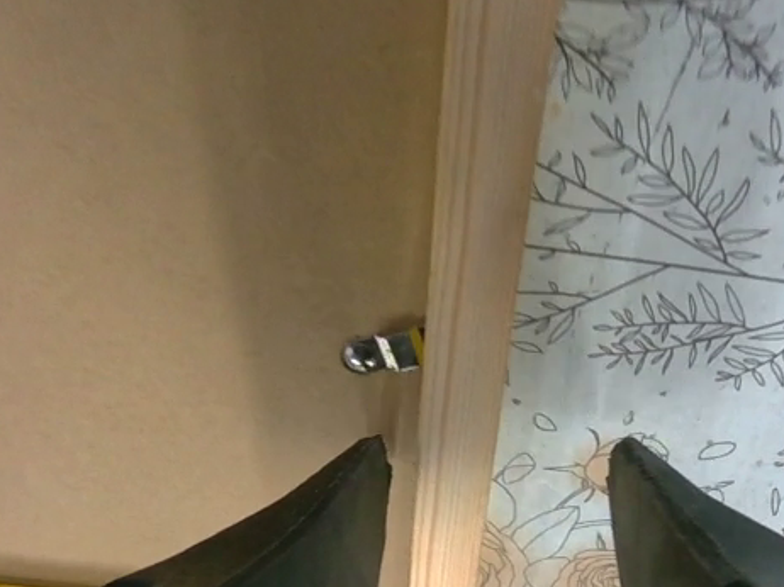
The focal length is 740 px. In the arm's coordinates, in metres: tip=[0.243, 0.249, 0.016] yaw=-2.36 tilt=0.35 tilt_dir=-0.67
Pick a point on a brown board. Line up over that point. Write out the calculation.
Brown board: pixel (106, 134)
Where the gripper would land: (498, 430)
Gap right in the picture ≈ -0.067 m
Gap up in the picture ≈ 0.063 m
Picture right, in the arm's axes = (cos(yaw), sin(yaw)) = (cos(-2.36), sin(-2.36)) = (-0.710, -0.704)
Picture up, in the arm's axes = (-sin(yaw), cos(yaw)) = (0.704, -0.710)
Move = gap right × picture right + gap up × picture up = -0.067 × (-0.710, -0.704) + 0.063 × (0.704, -0.710) = (0.092, 0.002) m
Target = tip + move = (0.243, 0.249) + (0.092, 0.002) = (0.335, 0.251) m
Length of the move = √(0.092² + 0.002²) = 0.092 m
Lined up to begin with (within 0.02 m)? 0.092 ≥ 0.02, so no
